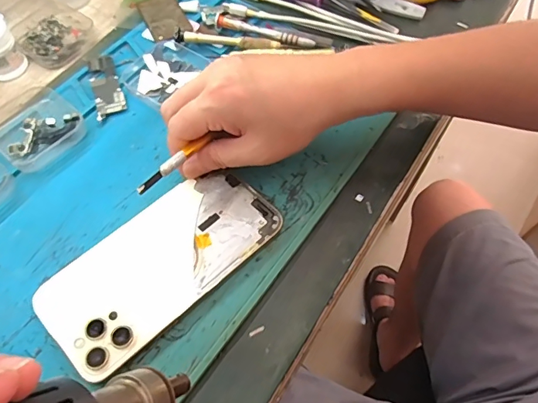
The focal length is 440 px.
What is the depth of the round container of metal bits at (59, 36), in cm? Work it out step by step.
Edges: (77, 11), (34, 62)
Real size across the line of sight ≈ 6.2 cm
Size in the image = √((77 - 34)² + (62 - 11)²) = 67 px
Distance = focal length · real size / size in the image = 440 · 6.2 / 67 = 40.7 cm
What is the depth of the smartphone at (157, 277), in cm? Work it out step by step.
Edges: (58, 345), (248, 184)
Real size across the line of sight ≈ 16.7 cm
Size in the image = √((248 - 58)² + (345 - 184)²) = 249 px
Distance = focal length · real size / size in the image = 440 · 16.7 / 249 = 29.5 cm
